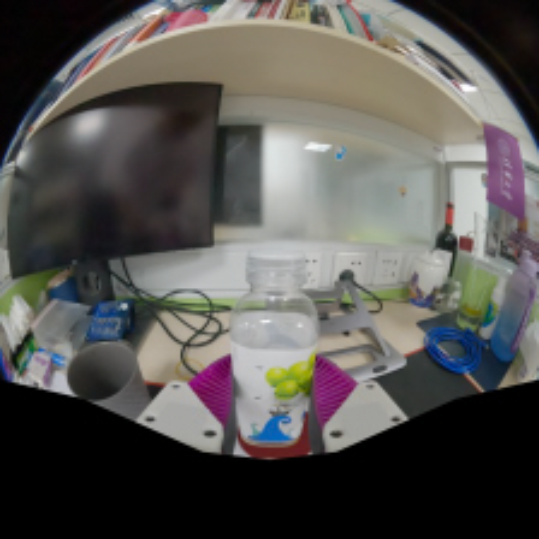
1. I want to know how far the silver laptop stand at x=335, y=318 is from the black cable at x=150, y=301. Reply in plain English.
Straight-line distance, the silver laptop stand at x=335, y=318 to the black cable at x=150, y=301: 0.373 m.
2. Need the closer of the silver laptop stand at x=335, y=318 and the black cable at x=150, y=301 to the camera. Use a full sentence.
The silver laptop stand at x=335, y=318 and the black cable at x=150, y=301 differ in depth, and the closer of them is the silver laptop stand.
